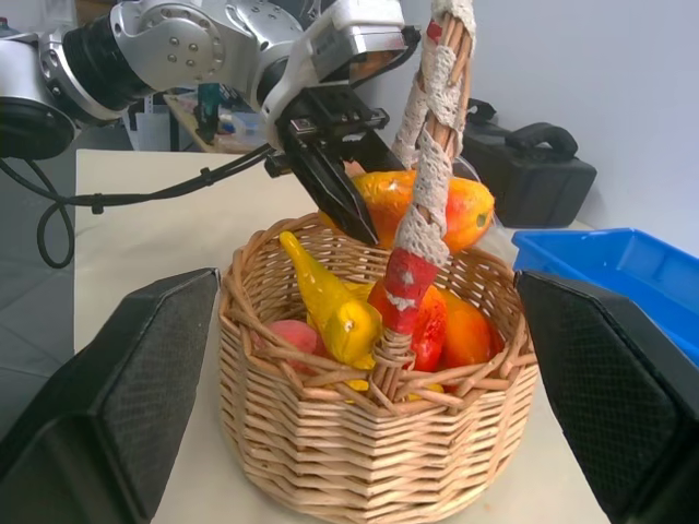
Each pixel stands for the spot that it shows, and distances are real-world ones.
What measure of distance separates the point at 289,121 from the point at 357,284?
0.168 meters

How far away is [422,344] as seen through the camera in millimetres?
273

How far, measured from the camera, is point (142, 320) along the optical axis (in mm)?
68

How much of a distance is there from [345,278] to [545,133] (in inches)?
21.23

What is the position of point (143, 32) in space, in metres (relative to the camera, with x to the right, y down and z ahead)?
(-0.120, -0.137, 0.255)

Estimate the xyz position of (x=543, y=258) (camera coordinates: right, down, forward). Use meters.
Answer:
(0.224, -0.001, 0.477)

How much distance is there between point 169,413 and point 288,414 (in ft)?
0.448

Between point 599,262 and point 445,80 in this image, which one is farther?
point 599,262

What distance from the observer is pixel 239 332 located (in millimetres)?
219

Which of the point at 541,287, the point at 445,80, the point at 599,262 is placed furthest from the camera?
the point at 599,262

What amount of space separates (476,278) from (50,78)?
33.3cm

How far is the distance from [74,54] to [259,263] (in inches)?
7.17

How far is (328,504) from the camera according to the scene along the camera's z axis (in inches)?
8.73

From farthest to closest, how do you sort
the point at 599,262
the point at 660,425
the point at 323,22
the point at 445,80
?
the point at 599,262 > the point at 323,22 > the point at 445,80 > the point at 660,425

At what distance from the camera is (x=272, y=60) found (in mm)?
267

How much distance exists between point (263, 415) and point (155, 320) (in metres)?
0.161

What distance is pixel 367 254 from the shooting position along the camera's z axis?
370 mm

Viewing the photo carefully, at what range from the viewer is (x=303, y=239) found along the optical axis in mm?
329

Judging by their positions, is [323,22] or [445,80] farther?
[323,22]

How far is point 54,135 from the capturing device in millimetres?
303

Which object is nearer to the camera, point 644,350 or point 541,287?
point 644,350

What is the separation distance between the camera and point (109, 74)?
0.280m

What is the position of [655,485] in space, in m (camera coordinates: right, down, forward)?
(0.043, 0.032, 0.059)
